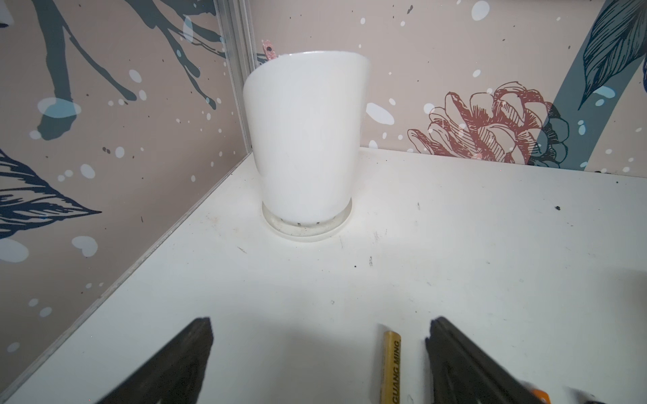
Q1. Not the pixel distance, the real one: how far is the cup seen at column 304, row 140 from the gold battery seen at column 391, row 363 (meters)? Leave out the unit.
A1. 0.176

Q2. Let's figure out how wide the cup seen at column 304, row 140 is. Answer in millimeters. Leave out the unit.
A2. 109

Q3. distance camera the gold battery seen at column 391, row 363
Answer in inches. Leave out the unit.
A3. 6.3

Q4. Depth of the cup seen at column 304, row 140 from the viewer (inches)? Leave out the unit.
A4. 7.9

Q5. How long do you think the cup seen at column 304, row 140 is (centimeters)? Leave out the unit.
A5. 17.6

